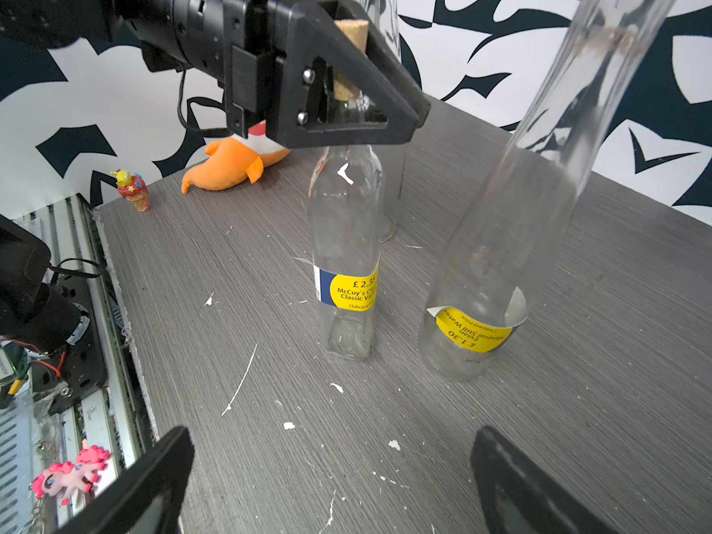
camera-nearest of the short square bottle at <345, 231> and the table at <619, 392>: The short square bottle.
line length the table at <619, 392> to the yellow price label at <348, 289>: 11.4 in.
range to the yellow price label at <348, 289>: 9.3 in.
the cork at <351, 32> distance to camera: 5.8 in.
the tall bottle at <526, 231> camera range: 6.7 in.
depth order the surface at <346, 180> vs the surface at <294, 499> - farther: The surface at <294, 499>.
